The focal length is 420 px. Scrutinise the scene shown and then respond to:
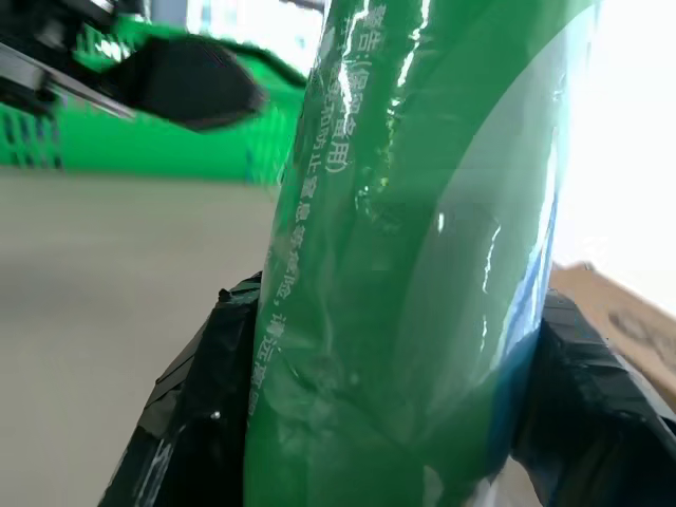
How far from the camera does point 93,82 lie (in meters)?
0.135

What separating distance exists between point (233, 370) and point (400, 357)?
0.025 metres

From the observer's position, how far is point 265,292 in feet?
0.208

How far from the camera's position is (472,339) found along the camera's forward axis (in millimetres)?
55

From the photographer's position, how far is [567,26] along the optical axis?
0.056 m

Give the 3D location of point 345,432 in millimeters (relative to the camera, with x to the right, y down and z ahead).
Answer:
(2, 24, 55)

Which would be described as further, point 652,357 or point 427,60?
point 652,357

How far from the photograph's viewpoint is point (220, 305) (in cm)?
7.3

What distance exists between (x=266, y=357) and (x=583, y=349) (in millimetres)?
46

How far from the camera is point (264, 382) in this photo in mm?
60

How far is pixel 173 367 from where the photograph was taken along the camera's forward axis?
0.065 m

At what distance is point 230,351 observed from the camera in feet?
0.208

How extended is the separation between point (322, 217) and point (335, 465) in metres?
0.033

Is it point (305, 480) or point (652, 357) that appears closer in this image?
point (305, 480)

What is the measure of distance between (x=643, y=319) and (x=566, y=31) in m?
0.359

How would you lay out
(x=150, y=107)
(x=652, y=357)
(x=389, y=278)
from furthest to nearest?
(x=652, y=357)
(x=150, y=107)
(x=389, y=278)

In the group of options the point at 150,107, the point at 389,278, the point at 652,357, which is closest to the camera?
the point at 389,278

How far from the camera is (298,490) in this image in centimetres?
5.5

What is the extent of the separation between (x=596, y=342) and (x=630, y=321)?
32.9 cm

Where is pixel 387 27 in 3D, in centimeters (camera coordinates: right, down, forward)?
(0.7, -3.0, 5.5)

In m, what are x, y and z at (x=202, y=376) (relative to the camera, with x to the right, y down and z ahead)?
(-0.019, 0.018, 0.060)

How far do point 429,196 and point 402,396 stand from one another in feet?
0.086

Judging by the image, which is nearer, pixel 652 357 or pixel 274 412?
pixel 274 412
